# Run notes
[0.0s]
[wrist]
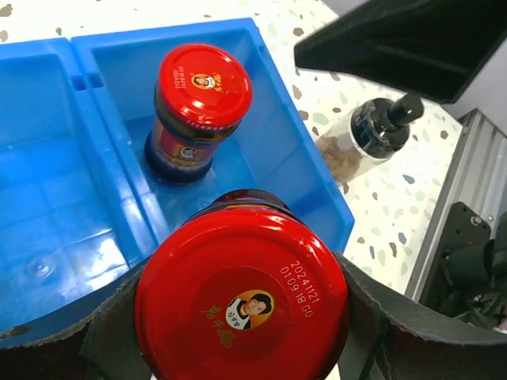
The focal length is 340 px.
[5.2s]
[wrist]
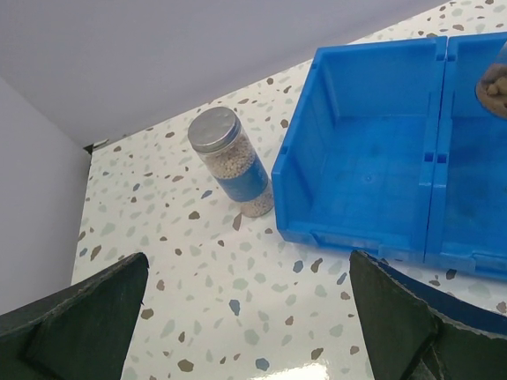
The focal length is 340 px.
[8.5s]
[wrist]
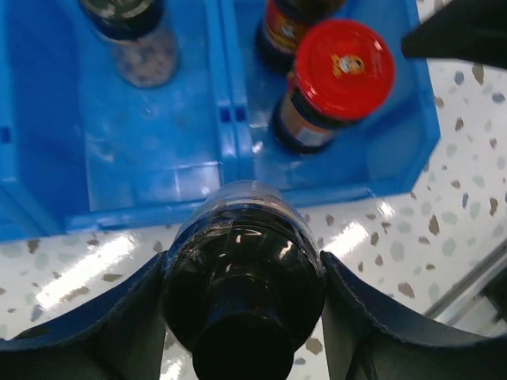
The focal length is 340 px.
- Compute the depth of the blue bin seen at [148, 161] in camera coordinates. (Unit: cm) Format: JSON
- {"answer_cm": 33.8}
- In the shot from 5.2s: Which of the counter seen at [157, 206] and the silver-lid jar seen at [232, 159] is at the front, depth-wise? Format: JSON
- {"answer": "silver-lid jar"}
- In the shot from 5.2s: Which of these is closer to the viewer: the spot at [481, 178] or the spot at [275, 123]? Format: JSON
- {"answer": "spot at [481, 178]"}
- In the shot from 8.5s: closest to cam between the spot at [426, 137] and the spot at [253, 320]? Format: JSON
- {"answer": "spot at [253, 320]"}
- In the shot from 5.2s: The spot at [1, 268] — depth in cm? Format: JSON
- {"answer_cm": 46.5}
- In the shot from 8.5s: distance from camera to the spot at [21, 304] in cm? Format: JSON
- {"answer_cm": 31.8}
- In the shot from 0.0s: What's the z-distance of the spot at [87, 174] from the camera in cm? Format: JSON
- {"answer_cm": 32.3}
